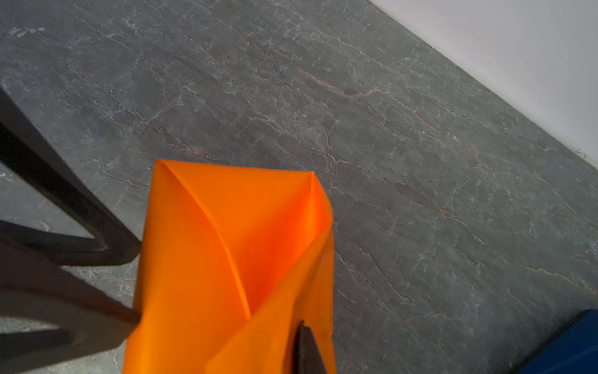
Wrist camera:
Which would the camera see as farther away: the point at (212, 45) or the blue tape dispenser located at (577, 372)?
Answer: the point at (212, 45)
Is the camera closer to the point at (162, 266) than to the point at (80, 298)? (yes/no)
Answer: no
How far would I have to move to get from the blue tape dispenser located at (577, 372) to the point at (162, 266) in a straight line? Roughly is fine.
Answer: 29 cm
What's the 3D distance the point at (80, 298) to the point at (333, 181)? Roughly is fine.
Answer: 24 cm
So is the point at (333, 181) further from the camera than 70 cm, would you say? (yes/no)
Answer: no
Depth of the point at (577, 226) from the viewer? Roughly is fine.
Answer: 30 cm
